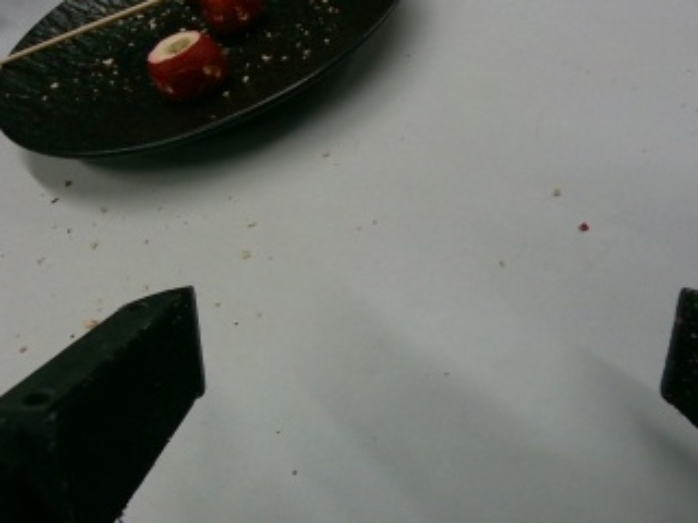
The surface at (210, 116) closer than 11 cm to the lens? Nope.
Please identify which of the surface at (590, 277) and the surface at (44, 219) is nearest the camera. The surface at (590, 277).
Can you tell how far the surface at (103, 365) is from the camera in centimeters? Approximately 6.5 cm.
What distance is the surface at (317, 144) from the camera at in centimeters? Approximately 18.6 cm.
Tell me the distance from the viewpoint to the surface at (480, 319). [centimeters] Approximately 12.6 cm.
Where along the depth axis is the surface at (513, 410), counting from the camera in centimeters? Approximately 11.0 cm.
